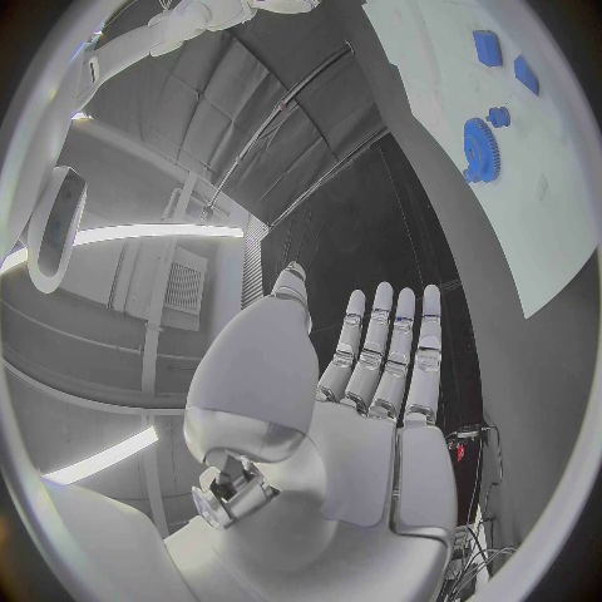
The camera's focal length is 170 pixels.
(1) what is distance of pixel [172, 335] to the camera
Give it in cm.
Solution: 190 centimeters
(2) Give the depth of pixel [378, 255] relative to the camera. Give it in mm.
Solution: 820 millimeters
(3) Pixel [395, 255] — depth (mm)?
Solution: 749 millimeters
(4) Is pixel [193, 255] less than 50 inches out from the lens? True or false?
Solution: False
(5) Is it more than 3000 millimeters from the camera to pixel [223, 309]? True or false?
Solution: False
